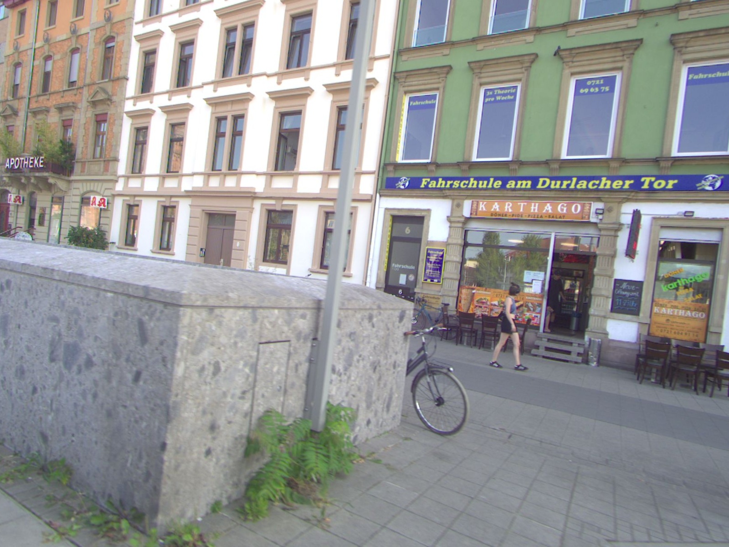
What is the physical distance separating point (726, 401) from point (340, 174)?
9.18m

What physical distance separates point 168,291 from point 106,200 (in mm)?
22168

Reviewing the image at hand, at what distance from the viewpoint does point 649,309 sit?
1088cm

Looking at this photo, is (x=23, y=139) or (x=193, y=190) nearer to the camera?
(x=193, y=190)

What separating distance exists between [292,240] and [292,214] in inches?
35.5

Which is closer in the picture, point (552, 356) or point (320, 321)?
point (320, 321)

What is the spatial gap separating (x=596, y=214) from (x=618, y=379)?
4053mm

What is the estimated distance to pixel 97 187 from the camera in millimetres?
21589

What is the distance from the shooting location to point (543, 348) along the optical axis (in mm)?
11393

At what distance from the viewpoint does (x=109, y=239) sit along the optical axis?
21.1 m

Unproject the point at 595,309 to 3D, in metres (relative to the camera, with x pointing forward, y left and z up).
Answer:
(11.30, -5.65, -0.85)

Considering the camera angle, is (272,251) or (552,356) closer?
(552,356)

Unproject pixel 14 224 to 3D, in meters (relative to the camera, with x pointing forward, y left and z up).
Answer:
(25.48, 20.51, 2.77)

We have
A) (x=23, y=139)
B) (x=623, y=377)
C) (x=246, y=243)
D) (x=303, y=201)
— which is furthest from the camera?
(x=23, y=139)

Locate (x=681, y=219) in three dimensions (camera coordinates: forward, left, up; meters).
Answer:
(10.64, -7.23, 1.18)

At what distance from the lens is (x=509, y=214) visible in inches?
481

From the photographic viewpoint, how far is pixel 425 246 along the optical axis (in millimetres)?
13568

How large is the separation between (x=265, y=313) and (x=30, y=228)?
29.6 m

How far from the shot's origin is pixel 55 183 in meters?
22.5

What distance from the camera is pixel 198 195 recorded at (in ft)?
58.6

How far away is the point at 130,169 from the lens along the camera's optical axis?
20.9 m

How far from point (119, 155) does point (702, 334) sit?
2317cm

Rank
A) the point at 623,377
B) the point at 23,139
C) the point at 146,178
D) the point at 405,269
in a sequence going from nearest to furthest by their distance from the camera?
the point at 623,377 < the point at 405,269 < the point at 146,178 < the point at 23,139
